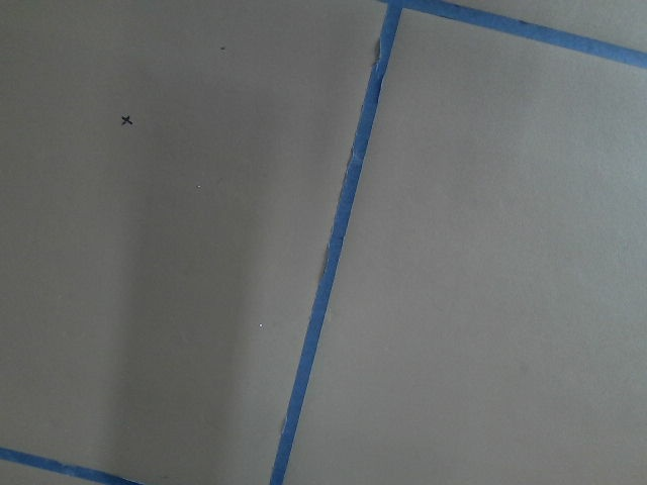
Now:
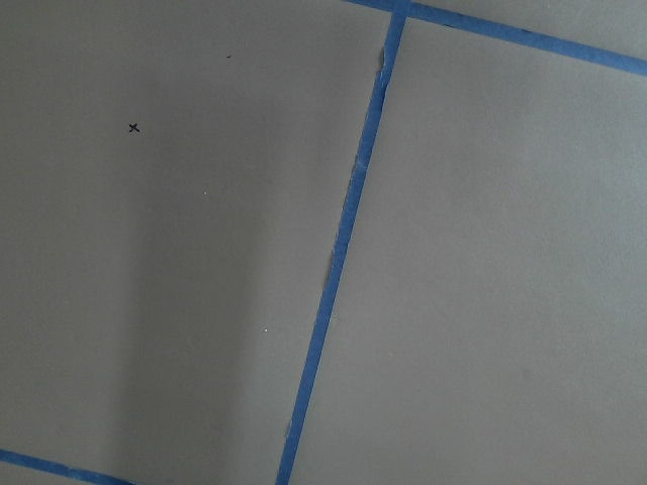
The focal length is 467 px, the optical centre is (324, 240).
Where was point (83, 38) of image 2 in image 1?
[75, 29]
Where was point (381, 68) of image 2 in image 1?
[377, 59]
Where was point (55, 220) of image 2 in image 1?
[47, 214]
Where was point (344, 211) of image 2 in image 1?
[339, 205]
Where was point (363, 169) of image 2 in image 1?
[359, 162]
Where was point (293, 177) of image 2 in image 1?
[288, 170]
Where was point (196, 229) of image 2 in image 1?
[190, 223]
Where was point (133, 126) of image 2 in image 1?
[126, 119]
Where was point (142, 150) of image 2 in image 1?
[134, 142]
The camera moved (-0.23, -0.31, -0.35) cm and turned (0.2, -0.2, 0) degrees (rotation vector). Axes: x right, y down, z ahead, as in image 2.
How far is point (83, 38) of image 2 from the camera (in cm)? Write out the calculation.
Match in image 1: (75, 29)
Lens distortion: small
Without the rotation = (75, 29) rotated by (-0.2, 0.2, 0) degrees = (77, 31)
Shift in y = 31 - 38 = -7 px, too small to triangulate
Depth: about 32.9 cm
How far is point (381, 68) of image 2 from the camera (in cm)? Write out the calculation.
Match in image 1: (377, 59)
Lens distortion: small
Without the rotation = (377, 59) rotated by (-0.2, 0.2, 0) degrees = (379, 61)
Shift in y = 61 - 68 = -7 px, too small to triangulate
Depth: about 32.8 cm
